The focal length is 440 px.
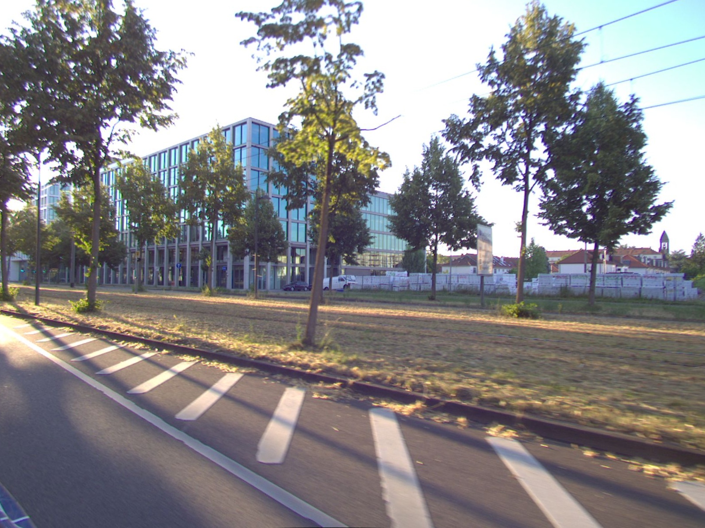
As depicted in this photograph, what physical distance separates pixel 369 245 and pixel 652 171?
67.4ft

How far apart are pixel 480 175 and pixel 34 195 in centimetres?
2091

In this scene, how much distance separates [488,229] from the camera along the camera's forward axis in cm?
2761

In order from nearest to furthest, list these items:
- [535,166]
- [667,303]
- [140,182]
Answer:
[535,166] → [667,303] → [140,182]

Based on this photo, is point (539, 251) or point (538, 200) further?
point (539, 251)

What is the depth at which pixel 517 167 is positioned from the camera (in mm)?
16663

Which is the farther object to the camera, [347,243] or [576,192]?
[347,243]

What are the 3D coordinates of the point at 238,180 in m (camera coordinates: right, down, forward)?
(-7.25, -5.15, 27.53)

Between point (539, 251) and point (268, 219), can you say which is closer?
point (268, 219)

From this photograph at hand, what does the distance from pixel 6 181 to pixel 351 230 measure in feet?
74.6

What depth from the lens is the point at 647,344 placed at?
9192 millimetres

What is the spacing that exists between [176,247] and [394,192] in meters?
55.5

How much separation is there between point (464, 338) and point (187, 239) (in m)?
70.6

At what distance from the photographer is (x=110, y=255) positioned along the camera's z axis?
67942 mm

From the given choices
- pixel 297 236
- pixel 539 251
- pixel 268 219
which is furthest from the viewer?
pixel 297 236

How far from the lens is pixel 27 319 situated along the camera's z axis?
13.4 meters

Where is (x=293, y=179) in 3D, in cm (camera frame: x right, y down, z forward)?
(-305, -422, 2254)

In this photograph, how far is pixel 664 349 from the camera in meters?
8.69

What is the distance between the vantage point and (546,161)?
16045 millimetres

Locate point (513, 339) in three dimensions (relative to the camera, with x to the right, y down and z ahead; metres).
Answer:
(3.42, 1.56, 9.49)

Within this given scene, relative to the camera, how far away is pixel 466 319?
50.1 ft

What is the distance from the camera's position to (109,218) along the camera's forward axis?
40.1 meters

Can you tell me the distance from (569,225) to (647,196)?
399cm
